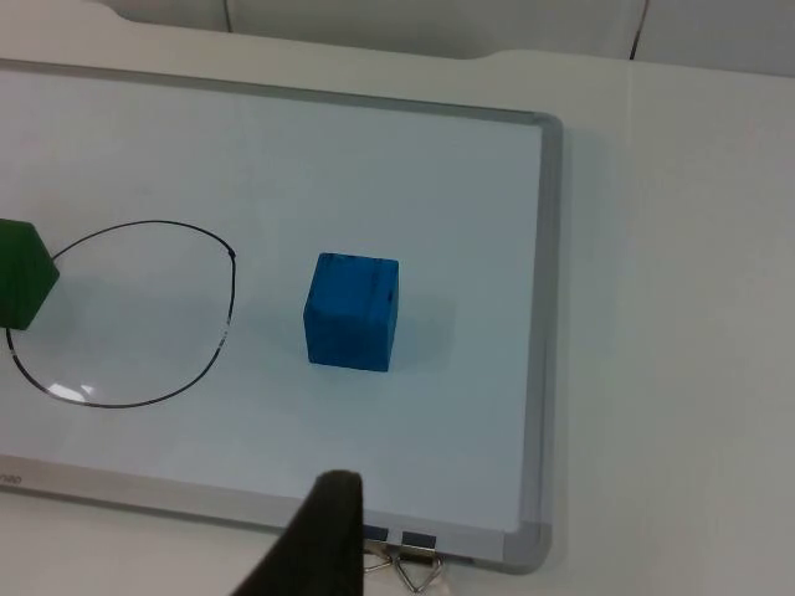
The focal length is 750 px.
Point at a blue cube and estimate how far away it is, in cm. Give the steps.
Location: (352, 303)
Opposite edges: (344, 366), (356, 256)
Size in the image = sqrt((356 - 344)**2 + (366 - 256)**2) = 111 px
Real size ~ 6.8 cm
Depth = focal length * real size / size in the image = 750 * 6.8 / 111 = 45.9 cm
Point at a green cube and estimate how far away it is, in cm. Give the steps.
Location: (29, 273)
Opposite edges: (29, 224), (29, 324)
Size in the image = 324 - 224 = 100 px
Real size ~ 6.6 cm
Depth = focal length * real size / size in the image = 750 * 6.6 / 100 = 49.5 cm
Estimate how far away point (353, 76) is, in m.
0.688
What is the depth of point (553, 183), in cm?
58.4
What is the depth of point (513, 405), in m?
0.454
